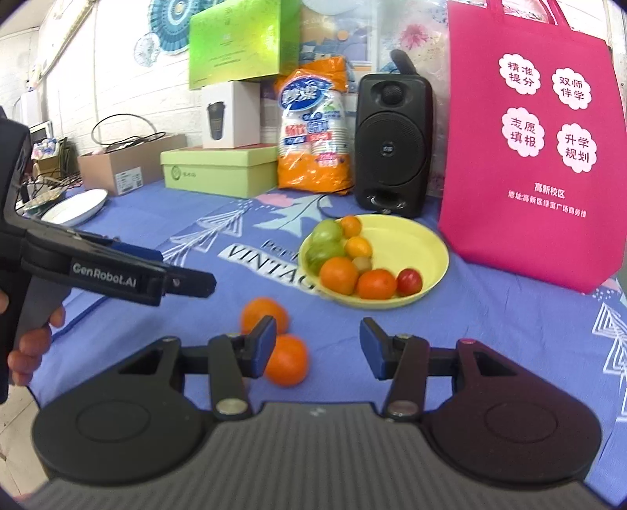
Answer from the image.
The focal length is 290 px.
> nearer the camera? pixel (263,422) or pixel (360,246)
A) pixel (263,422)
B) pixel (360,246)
A) pixel (263,422)
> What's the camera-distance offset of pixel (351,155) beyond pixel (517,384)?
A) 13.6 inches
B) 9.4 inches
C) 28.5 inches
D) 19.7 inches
D) 19.7 inches
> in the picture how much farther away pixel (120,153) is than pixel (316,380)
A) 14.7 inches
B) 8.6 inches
A) 14.7 inches
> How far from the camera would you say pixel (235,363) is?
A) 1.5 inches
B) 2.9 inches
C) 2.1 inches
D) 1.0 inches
B) 2.9 inches
